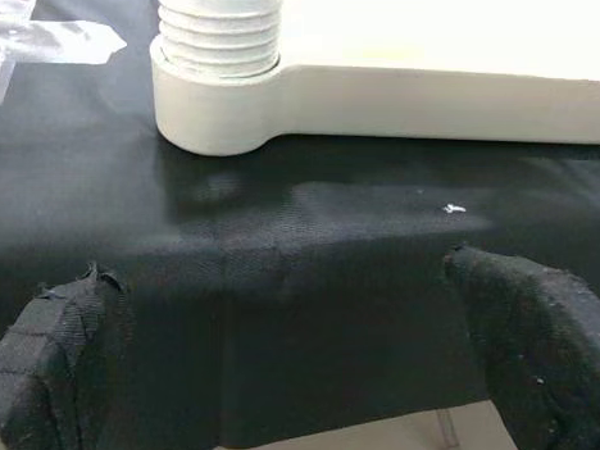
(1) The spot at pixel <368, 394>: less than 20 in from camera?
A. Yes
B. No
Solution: A
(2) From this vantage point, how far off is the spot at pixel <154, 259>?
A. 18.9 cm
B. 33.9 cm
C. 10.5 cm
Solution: A
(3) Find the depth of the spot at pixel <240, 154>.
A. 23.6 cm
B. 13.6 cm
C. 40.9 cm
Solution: A
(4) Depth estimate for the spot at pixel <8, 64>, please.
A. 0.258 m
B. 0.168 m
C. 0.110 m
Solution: A
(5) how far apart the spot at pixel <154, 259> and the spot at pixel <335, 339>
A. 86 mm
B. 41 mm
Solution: A
